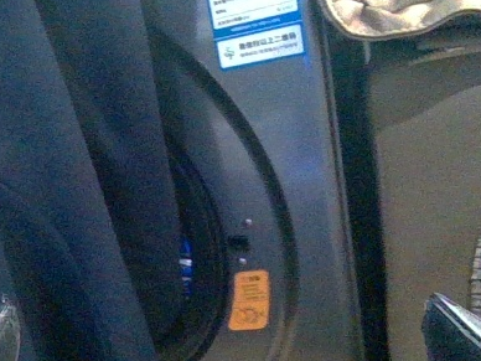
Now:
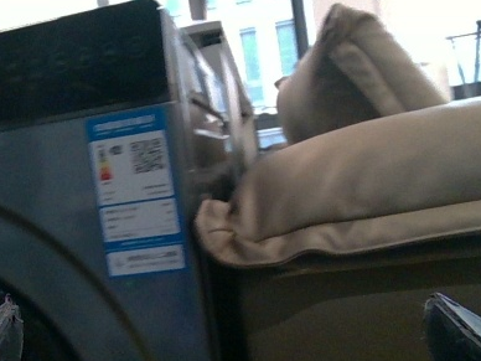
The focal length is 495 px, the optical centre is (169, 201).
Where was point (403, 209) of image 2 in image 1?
out of view
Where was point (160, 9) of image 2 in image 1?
out of view
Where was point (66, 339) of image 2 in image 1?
[176, 143]
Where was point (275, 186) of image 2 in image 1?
out of view
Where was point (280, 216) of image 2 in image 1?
out of view
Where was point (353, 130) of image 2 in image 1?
out of view
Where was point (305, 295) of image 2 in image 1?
[451, 81]
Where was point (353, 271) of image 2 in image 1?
out of view
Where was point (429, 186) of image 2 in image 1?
out of view
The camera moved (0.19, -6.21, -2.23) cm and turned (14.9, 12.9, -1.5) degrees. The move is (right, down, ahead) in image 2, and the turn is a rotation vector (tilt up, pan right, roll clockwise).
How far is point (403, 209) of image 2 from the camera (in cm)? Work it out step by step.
Match in image 1: out of view, so can't triangulate
Depth by eye: about 37.8 cm
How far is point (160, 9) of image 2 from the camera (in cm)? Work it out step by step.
Match in image 1: out of view, so can't triangulate
Depth by eye: about 38.4 cm
